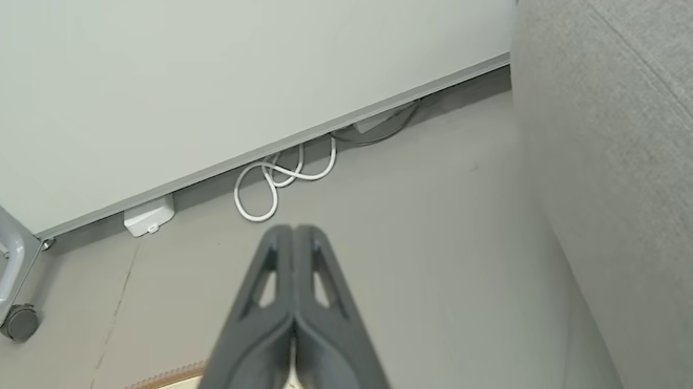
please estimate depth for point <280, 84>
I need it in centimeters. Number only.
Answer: 76.9
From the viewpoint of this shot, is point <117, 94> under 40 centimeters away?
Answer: No
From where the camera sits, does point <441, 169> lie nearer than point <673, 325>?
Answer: No
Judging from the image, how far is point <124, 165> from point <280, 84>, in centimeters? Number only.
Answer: 30.5
